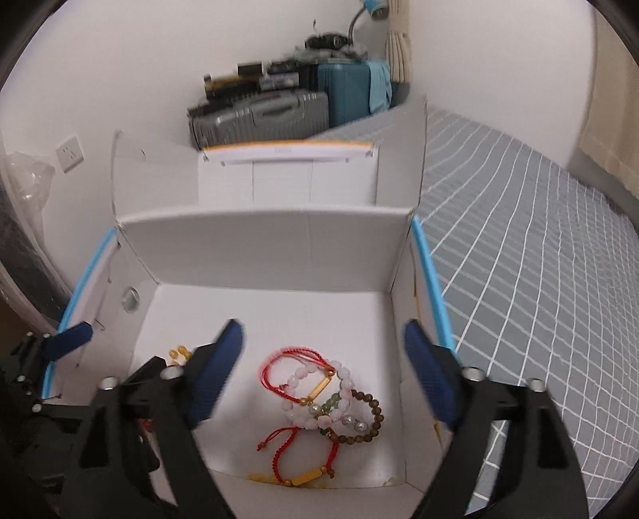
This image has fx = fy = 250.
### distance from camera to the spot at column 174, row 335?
0.255 m

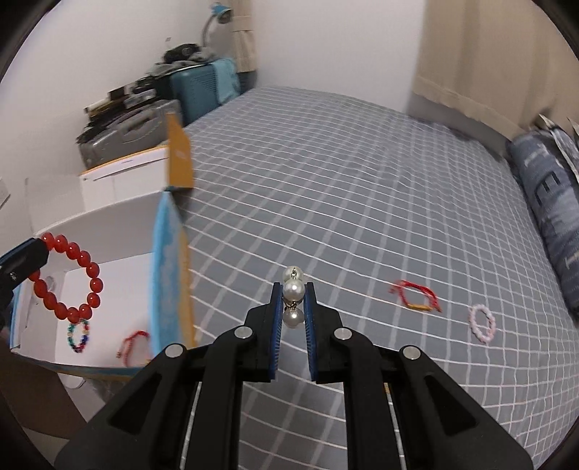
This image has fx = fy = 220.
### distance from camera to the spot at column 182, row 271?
0.285 m

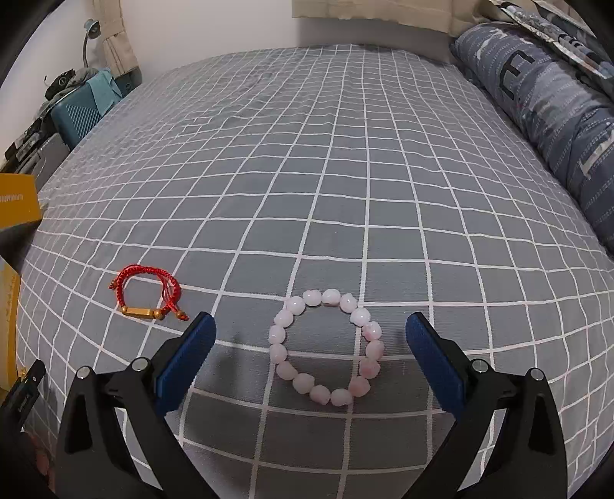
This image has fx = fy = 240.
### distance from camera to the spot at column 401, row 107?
0.391 m

